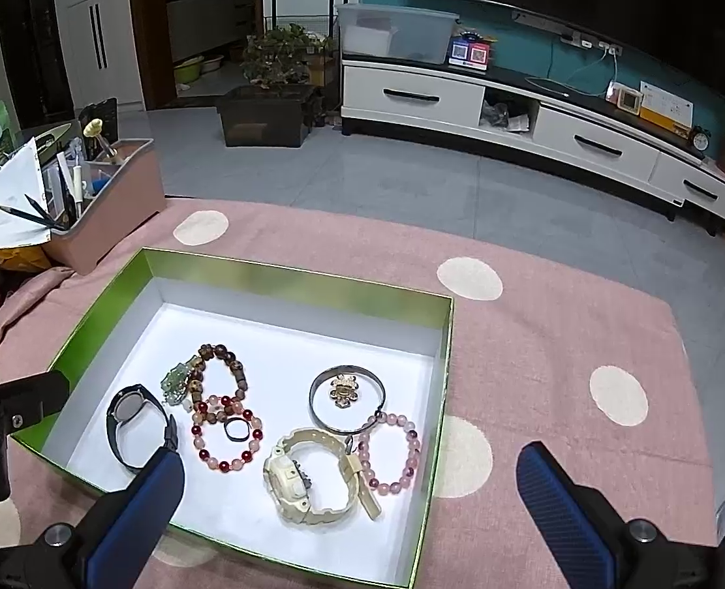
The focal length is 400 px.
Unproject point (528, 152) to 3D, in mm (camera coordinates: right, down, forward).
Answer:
(749, -656, 1640)

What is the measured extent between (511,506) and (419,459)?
0.264 feet

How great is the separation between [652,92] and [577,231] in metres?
0.99

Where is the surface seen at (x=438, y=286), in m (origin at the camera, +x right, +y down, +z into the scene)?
(0.079, -0.009, 0.415)

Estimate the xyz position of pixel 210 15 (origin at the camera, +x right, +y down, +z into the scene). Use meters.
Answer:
(-1.216, -2.350, 2.555)

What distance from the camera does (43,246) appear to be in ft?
1.36

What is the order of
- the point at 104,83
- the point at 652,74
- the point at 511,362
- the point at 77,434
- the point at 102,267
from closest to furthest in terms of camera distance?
the point at 77,434, the point at 511,362, the point at 102,267, the point at 652,74, the point at 104,83

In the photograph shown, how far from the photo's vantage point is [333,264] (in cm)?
43.1

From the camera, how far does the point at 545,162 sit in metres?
1.64

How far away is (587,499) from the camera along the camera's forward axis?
73mm

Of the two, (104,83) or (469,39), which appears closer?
(469,39)

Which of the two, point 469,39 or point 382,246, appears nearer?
point 382,246

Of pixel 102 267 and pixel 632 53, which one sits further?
pixel 632 53

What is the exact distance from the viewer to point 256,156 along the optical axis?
163.6 centimetres

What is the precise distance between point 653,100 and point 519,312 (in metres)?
1.93

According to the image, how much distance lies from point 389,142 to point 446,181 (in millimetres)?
394

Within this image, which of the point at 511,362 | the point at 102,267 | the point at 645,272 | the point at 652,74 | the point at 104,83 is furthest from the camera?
the point at 104,83

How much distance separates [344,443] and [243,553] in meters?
0.11

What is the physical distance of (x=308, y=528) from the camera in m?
0.23

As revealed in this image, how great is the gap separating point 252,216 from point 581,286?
16.27 inches

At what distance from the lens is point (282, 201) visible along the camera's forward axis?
137.7 centimetres

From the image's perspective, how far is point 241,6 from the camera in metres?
2.88

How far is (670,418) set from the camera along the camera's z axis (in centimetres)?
30.2
